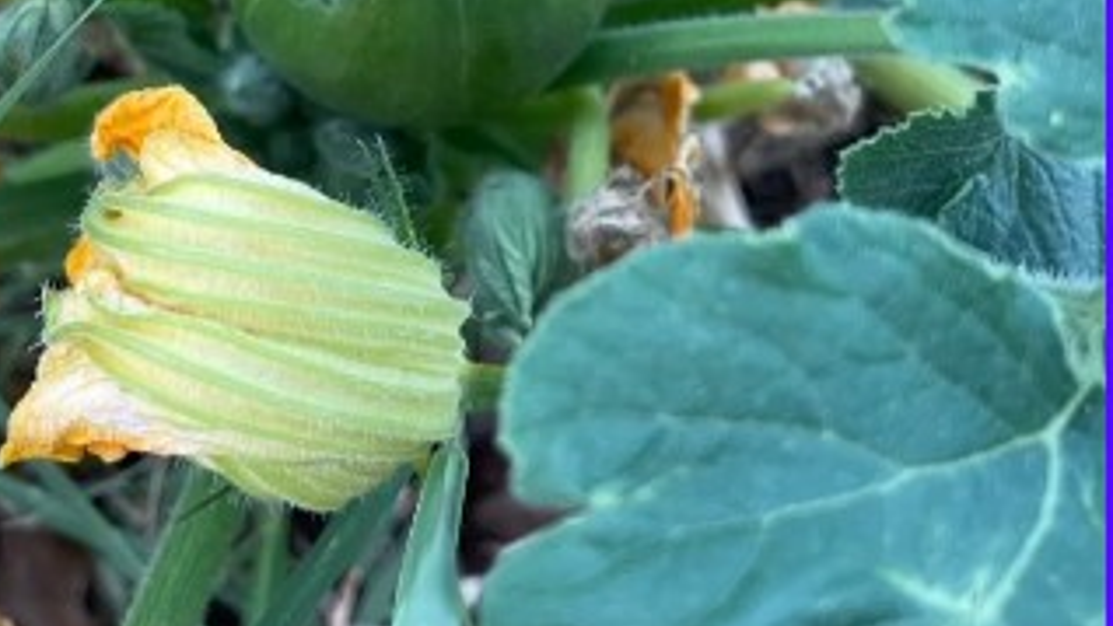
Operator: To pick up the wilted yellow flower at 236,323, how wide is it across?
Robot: 5.4cm
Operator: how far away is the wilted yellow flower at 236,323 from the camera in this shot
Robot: 61.5cm
